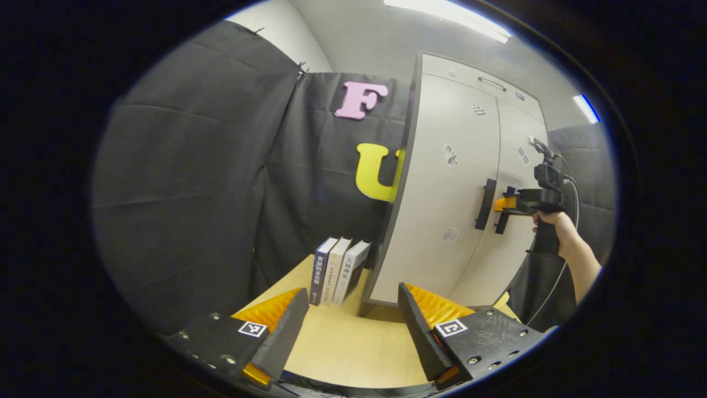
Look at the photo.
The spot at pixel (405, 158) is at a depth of 42 centimetres.
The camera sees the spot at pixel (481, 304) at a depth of 41 centimetres.
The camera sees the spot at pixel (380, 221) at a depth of 93 centimetres.
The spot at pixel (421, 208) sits 42 centimetres from the camera.
